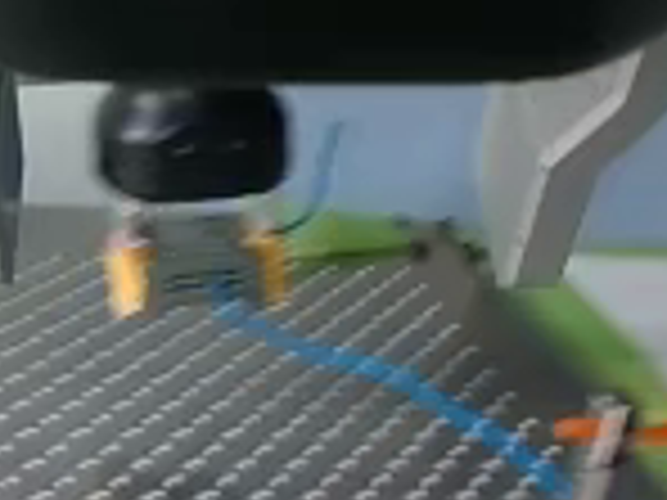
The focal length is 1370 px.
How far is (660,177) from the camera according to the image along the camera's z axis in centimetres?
89.6

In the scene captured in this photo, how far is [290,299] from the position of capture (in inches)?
25.48

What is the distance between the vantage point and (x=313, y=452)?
1.750 ft

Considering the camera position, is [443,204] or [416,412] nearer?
[416,412]

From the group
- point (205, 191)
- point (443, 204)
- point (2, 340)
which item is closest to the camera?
point (205, 191)

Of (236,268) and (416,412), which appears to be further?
(416,412)

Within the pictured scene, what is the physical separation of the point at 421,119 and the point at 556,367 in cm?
28.6

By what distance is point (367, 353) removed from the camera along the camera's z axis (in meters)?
0.614

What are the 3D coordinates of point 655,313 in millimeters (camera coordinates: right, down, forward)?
(162, 31, 729)

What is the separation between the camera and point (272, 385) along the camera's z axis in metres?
0.573

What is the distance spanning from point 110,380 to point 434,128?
385mm

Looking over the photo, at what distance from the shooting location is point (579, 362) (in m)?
0.644

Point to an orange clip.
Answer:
(637, 425)

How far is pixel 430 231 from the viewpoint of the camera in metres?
0.750

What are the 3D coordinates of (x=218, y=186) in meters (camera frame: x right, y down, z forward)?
(-0.040, -0.022, 0.481)

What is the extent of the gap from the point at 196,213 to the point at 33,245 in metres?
0.159

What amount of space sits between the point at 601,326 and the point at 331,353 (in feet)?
0.503

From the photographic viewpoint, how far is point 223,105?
47.2cm
